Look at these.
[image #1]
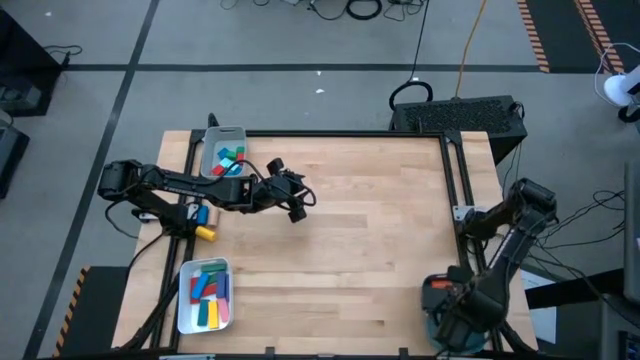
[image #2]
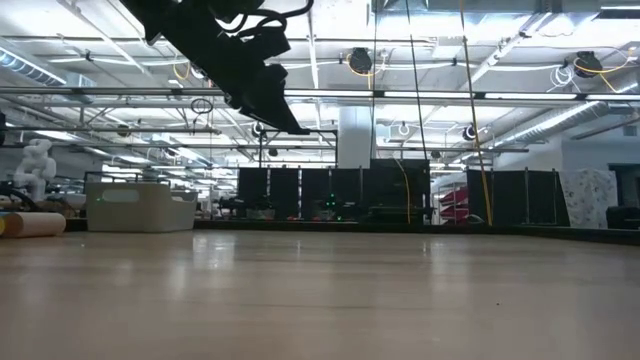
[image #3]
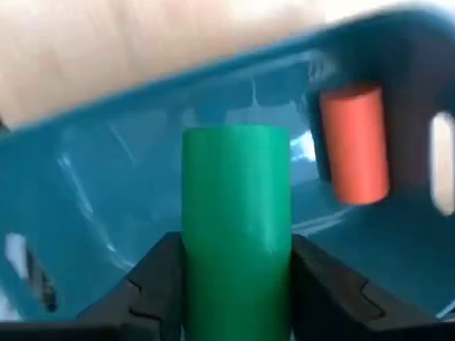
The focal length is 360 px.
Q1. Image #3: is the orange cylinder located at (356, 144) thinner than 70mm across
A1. yes

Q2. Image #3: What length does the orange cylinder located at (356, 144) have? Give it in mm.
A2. about 69mm

